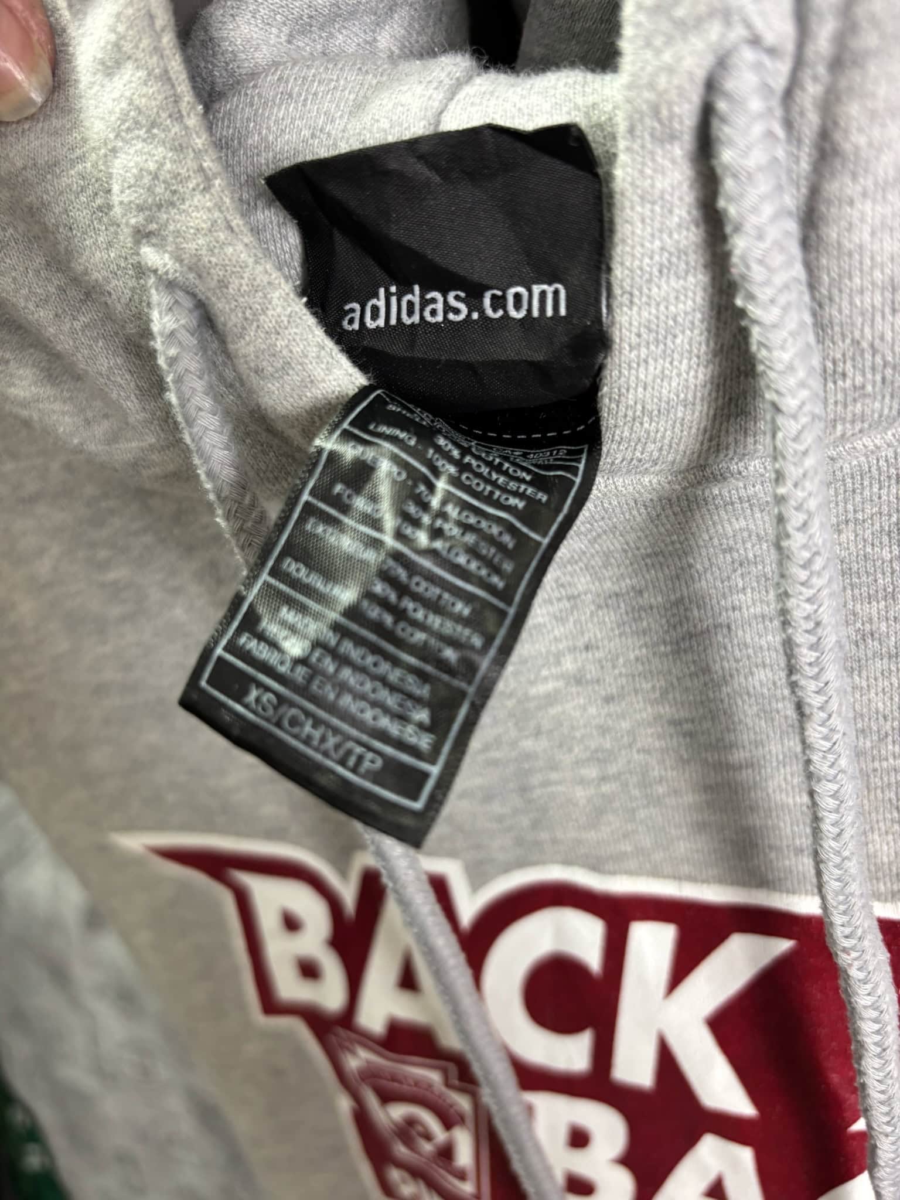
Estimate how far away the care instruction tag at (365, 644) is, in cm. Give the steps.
Edge pixels: (590, 427), (387, 836)
Physical size ≈ 6.3 cm
Apparent size = √((590 - 387)² + (836 - 427)²) = 457 px
Focal length ≈ 900 px
Distance = focal length × physical size / apparent size = 900 × 6.3 / 457 = 12.4 cm
